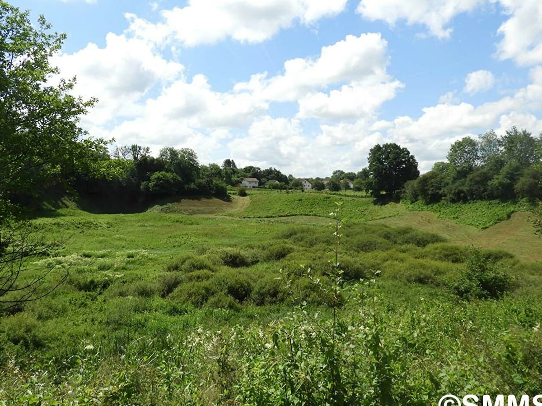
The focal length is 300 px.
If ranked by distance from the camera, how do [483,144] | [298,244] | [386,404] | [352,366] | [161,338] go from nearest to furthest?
[386,404] < [352,366] < [161,338] < [298,244] < [483,144]

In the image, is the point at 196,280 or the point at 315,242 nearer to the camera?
the point at 196,280

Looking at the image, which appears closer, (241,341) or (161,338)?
(241,341)

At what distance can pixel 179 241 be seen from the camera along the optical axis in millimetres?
24566

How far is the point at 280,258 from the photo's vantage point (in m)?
18.8

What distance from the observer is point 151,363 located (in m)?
4.37

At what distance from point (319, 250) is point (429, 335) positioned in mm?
14309

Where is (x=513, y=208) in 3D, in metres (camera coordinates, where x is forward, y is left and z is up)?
(35.41, -26.92, -0.58)

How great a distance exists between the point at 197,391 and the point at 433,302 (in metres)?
8.92

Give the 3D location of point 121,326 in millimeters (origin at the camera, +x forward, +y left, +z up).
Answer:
(8929, 4584, -3780)

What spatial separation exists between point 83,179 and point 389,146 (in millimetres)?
57803

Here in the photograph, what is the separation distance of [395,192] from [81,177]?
56.8 m

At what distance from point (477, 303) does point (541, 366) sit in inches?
310

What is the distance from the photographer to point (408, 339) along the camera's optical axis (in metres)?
4.78

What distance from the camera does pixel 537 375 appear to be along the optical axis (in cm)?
381

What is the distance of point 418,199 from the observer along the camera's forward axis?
1925 inches

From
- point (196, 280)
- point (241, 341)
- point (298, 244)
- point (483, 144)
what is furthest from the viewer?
point (483, 144)

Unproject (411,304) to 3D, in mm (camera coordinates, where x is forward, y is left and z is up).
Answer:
(11407, -5106, -3721)

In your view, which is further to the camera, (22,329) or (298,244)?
(298,244)

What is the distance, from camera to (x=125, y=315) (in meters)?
9.57

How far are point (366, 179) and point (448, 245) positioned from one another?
3898 centimetres

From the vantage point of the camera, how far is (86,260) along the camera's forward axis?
55.7 ft

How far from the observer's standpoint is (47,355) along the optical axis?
22.3ft
